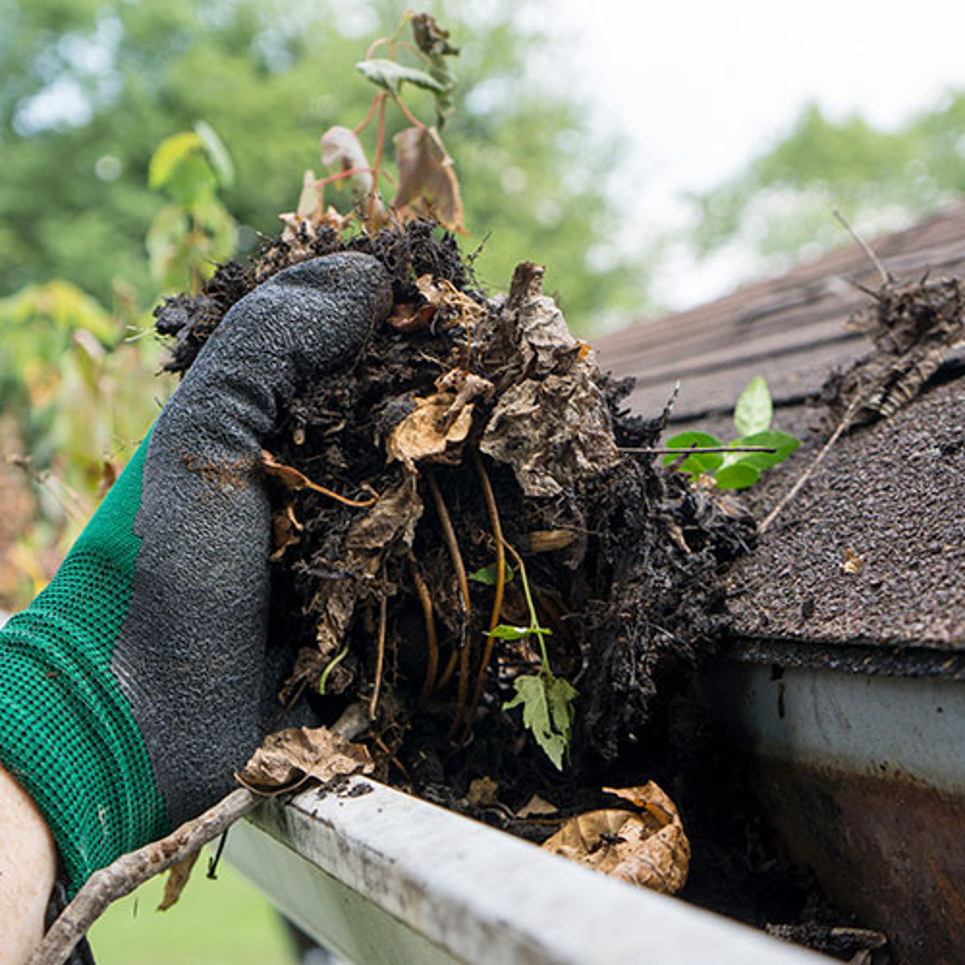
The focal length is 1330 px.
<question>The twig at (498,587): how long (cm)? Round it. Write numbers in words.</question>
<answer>Ten centimetres</answer>
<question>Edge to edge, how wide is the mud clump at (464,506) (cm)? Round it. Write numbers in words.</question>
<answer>Sixteen centimetres</answer>
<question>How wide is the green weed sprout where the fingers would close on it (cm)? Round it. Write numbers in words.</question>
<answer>Five centimetres</answer>
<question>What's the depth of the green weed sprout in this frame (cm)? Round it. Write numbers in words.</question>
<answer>Sixty centimetres</answer>
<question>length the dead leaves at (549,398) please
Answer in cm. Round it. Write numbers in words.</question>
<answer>Eight centimetres</answer>
